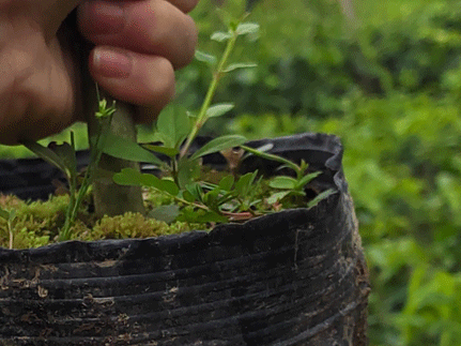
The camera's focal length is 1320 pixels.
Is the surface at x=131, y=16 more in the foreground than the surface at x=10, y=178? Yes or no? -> yes
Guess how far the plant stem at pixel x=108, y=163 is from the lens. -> 464 millimeters
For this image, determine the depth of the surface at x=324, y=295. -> 427 millimeters
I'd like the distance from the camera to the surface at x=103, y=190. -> 462 millimeters
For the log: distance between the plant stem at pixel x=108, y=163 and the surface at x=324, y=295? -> 93 millimeters
